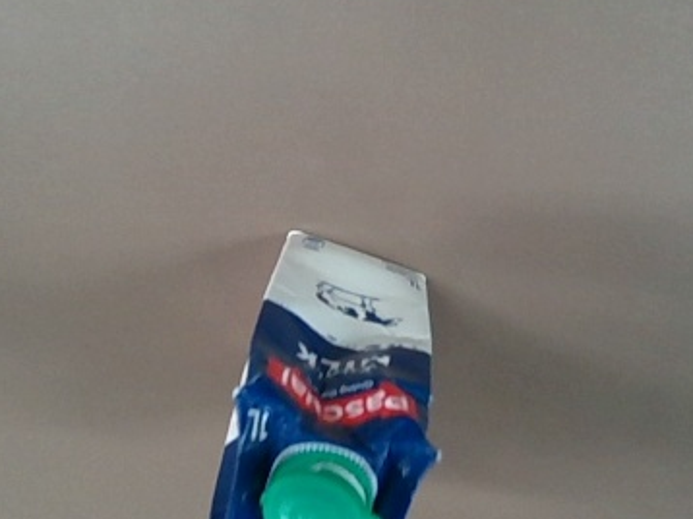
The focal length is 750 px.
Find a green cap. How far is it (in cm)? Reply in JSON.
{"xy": [320, 492], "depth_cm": 20.3}
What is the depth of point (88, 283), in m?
0.402
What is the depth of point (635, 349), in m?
0.399
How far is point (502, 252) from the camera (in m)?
0.388
